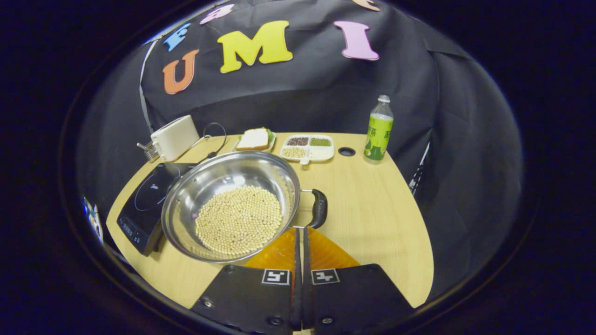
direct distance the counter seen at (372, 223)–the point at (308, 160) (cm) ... 24
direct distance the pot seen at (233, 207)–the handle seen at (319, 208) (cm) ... 18
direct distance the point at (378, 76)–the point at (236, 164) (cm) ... 70
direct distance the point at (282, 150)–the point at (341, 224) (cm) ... 29
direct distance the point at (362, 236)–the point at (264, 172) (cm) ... 24
